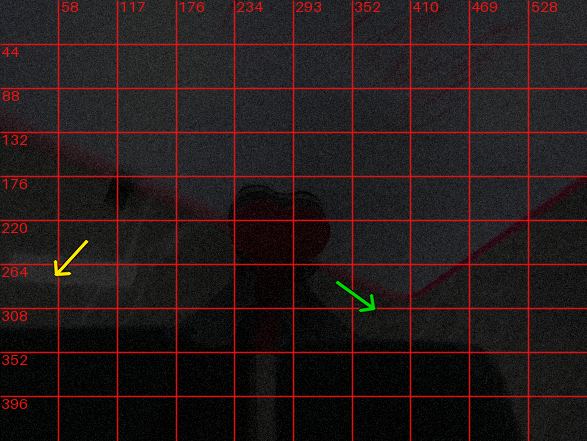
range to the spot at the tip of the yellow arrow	26.3cm
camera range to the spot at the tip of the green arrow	34.2cm
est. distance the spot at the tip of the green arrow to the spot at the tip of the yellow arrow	26.8cm
